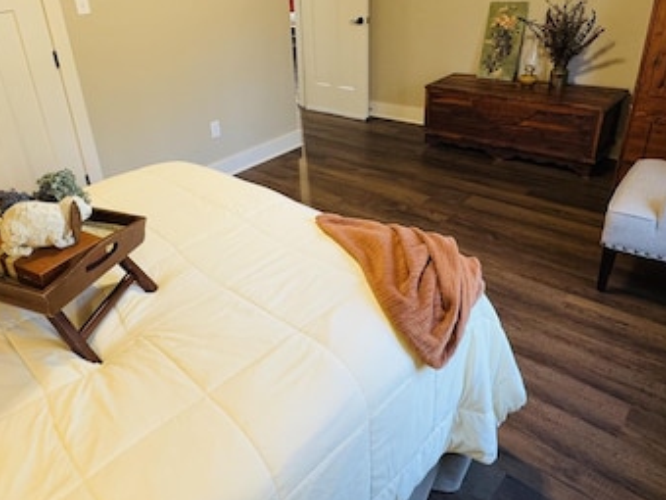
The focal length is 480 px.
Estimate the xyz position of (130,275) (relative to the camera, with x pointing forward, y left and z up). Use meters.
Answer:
(1.17, 0.53, -0.06)

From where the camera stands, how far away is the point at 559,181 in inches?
129

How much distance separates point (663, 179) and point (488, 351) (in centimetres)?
149

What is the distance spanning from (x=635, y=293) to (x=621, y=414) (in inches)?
28.6

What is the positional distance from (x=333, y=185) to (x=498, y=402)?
213 cm

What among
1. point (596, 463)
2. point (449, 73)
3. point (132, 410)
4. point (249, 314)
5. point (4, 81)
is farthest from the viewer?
point (449, 73)

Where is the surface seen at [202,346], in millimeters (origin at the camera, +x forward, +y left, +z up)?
(1003, 285, -194)

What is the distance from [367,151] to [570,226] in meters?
1.59

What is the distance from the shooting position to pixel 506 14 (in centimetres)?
353

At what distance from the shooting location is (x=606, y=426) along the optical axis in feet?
5.66

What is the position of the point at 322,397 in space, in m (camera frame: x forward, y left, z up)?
(0.93, 0.03, -0.26)

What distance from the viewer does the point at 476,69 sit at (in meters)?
3.83

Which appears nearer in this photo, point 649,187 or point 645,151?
point 649,187

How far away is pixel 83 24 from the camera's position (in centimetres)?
234

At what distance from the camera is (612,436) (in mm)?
1697

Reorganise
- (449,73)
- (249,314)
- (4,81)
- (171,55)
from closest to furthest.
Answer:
(249,314)
(4,81)
(171,55)
(449,73)

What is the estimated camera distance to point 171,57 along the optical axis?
9.26 ft

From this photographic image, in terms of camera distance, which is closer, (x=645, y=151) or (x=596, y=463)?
(x=596, y=463)

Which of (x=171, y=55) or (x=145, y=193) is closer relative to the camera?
(x=145, y=193)

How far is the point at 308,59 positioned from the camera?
461cm

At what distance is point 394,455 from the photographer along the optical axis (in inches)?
42.8

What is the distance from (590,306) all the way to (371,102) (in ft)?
9.75

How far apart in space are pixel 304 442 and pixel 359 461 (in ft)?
0.53
